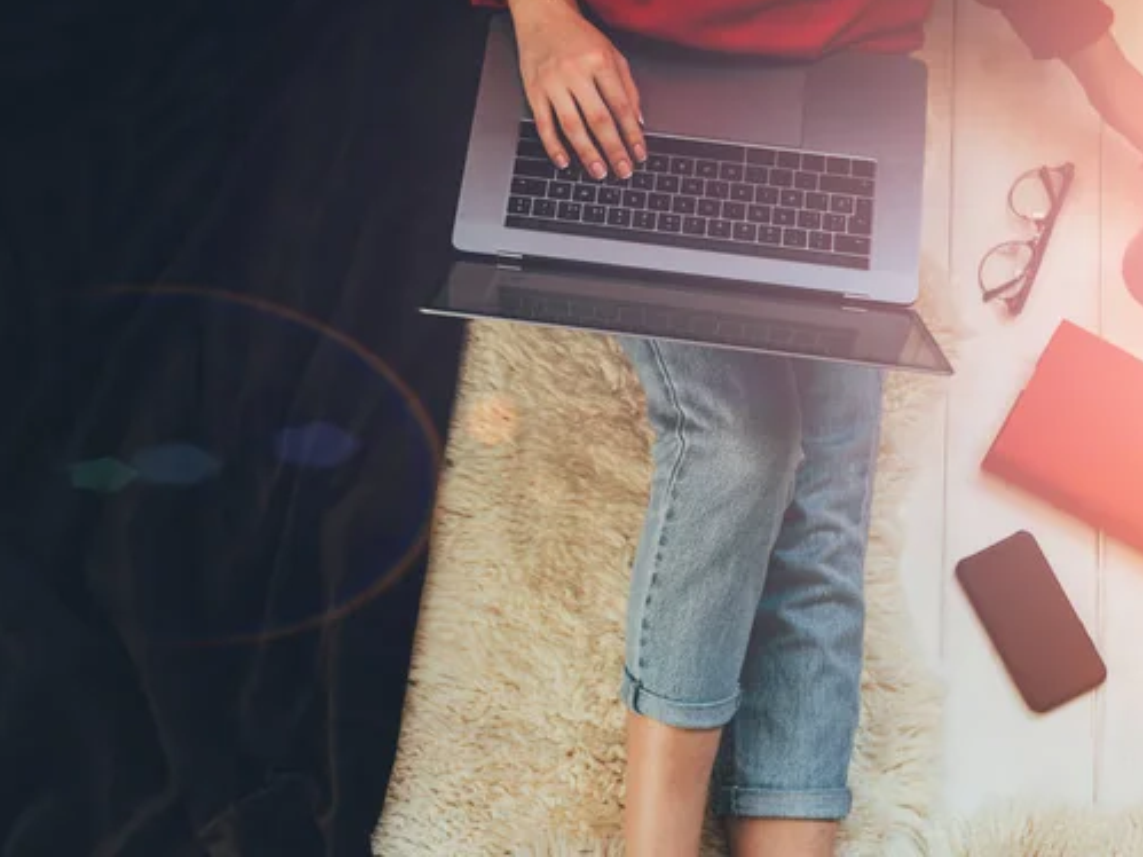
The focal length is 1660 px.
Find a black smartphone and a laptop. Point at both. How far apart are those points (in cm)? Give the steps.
Black smartphone: pixel (1031, 622), depth ≈ 134.0 cm
Laptop: pixel (711, 211), depth ≈ 122.1 cm
Difference across the image ≈ 41.2 cm
Depth difference = 134.0 − 122.1 = 11.9 cm
Total distance = √(difference across the image² + depth difference²) = √(41.2² + 11.9²) = 42.9 cm
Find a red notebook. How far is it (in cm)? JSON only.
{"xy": [1134, 452], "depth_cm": 133.5}
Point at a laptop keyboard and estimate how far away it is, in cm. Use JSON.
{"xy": [704, 200], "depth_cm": 122.2}
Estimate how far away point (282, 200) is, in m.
1.338
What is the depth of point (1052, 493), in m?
1.349
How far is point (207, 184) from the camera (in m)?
1.334
